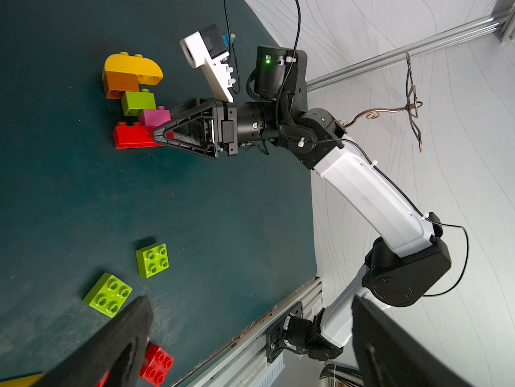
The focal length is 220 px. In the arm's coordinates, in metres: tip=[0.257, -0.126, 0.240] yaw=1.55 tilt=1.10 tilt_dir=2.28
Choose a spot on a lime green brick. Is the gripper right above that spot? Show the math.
Lime green brick: pixel (109, 292)
Spot straight below the gripper: (72, 263)
Offset right in the picture ≈ 0.032 m
Offset up in the picture ≈ -0.030 m
Picture right, in the arm's axes = (cos(yaw), sin(yaw)) = (cos(1.55), sin(1.55)) = (0.021, 1.000)
Picture up, in the arm's axes = (-sin(yaw), cos(yaw)) = (-1.000, 0.021)
Move = offset right · picture right + offset up · picture up = 0.032 · (0.021, 1.000) + (-0.030) · (-1.000, 0.021) = (0.031, 0.031) m
New position = tip + move = (0.257, -0.126) + (0.031, 0.031) = (0.288, -0.095) m
Length of the move = √(0.031² + 0.031²) = 0.044 m
Lined up (within 0.02 m)? 0.044 ≥ 0.02, so no
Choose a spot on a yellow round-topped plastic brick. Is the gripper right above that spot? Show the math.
Yellow round-topped plastic brick: pixel (126, 63)
Spot straight below the gripper: (72, 263)
Offset right in the picture ≈ 0.017 m
Offset up in the picture ≈ 0.208 m
Picture right, in the arm's axes = (cos(yaw), sin(yaw)) = (cos(1.55), sin(1.55)) = (0.021, 1.000)
Picture up, in the arm's axes = (-sin(yaw), cos(yaw)) = (-1.000, 0.021)
Move = offset right · picture right + offset up · picture up = 0.017 · (0.021, 1.000) + 0.208 · (-1.000, 0.021) = (-0.208, 0.021) m
New position = tip + move = (0.257, -0.126) + (-0.208, 0.021) = (0.049, -0.105) m
Length of the move = √((-0.208)² + 0.021²) = 0.209 m
Lined up (within 0.02 m)? 0.209 ≥ 0.02, so no
